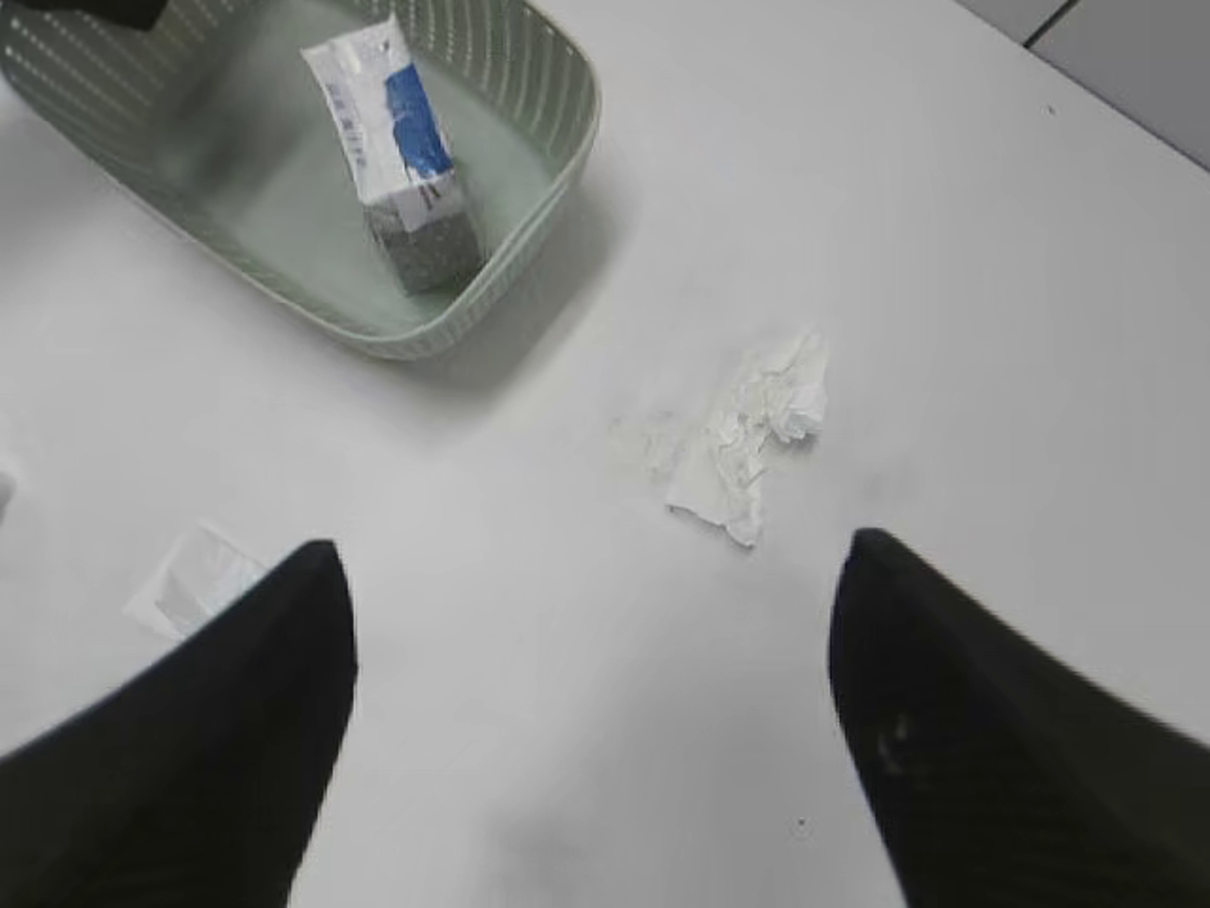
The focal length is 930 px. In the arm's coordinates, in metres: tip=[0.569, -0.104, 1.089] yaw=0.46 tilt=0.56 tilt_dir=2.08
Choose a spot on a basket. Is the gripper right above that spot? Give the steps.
Basket: pixel (199, 112)
Going straight down, the gripper lands at: (607, 565)
Error right in the picture ≈ -0.188 m
Error up in the picture ≈ 0.210 m
Picture right, in the arm's axes = (cos(yaw), sin(yaw)) = (cos(0.46), sin(0.46)) = (0.896, 0.444)
Picture up, in the arm's axes = (-sin(yaw), cos(yaw)) = (-0.444, 0.896)
Move = error right × picture right + error up × picture up = -0.188 × (0.896, 0.444) + 0.210 × (-0.444, 0.896) = (-0.262, 0.105) m
Goal = tip + move = (0.569, -0.104) + (-0.262, 0.105) = (0.307, 0.001) m
Length of the move = √((-0.262)² + 0.105²) = 0.282 m
Lined up (within 0.02 m)? 0.282 ≥ 0.02, so no
